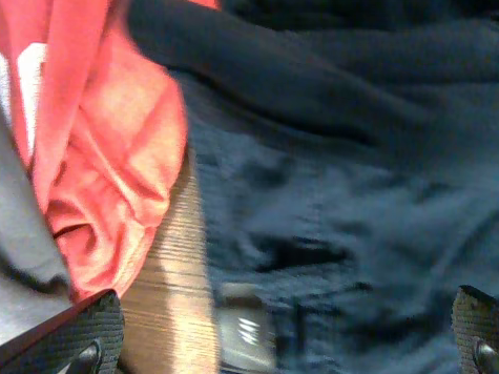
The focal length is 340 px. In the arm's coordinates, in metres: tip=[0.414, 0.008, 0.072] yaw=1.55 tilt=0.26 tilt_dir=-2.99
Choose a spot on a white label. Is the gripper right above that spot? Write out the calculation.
White label: pixel (242, 327)
Spot straight below the gripper: (295, 221)
Gap right in the picture ≈ -0.029 m
Gap up in the picture ≈ -0.063 m
Picture right, in the arm's axes = (cos(yaw), sin(yaw)) = (cos(1.55), sin(1.55)) = (0.021, 1.000)
Picture up, in the arm's axes = (-sin(yaw), cos(yaw)) = (-1.000, 0.021)
Move = gap right * picture right + gap up * picture up = -0.029 * (0.021, 1.000) + (-0.063) * (-1.000, 0.021) = (0.062, -0.030) m
Target = tip + move = (0.414, 0.008) + (0.062, -0.030) = (0.476, -0.022) m
Length of the move = sqrt(0.062^2 + (-0.030)^2) = 0.069 m
Lined up (within 0.02 m)? 0.069 >= 0.02, so no
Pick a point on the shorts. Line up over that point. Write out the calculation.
Shorts: pixel (427, 206)
Spot straight below the gripper: (295, 221)
Gap right in the picture ≈ 0.067 m
Gap up in the picture ≈ 0.008 m
Picture right, in the arm's axes = (cos(yaw), sin(yaw)) = (cos(1.55), sin(1.55)) = (0.021, 1.000)
Picture up, in the arm's axes = (-sin(yaw), cos(yaw)) = (-1.000, 0.021)
Move = gap right * picture right + gap up * picture up = 0.067 * (0.021, 1.000) + 0.008 * (-1.000, 0.021) = (-0.007, 0.067) m
Target = tip + move = (0.414, 0.008) + (-0.007, 0.067) = (0.407, 0.075) m
Length of the move = sqrt((-0.007)^2 + 0.067^2) = 0.067 m
Lined up to begin with (within 0.02 m)? 0.067 >= 0.02, so no
